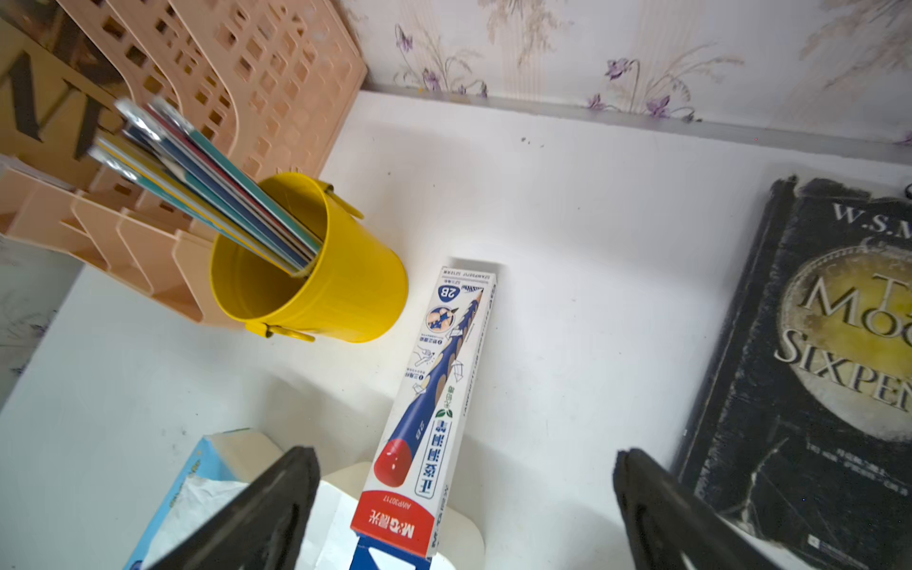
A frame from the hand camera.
Q: If the gripper moves left in the camera's view, relative to the black book at (813, 369) is it heading toward it or away from it? Format: JSON
A: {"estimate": "away from it"}
Q: From the camera's angle, does the red-blue-white pencil packet at (434, 394) head right if it's pushed away from the black book at (813, 369)? Format: JSON
A: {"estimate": "no"}
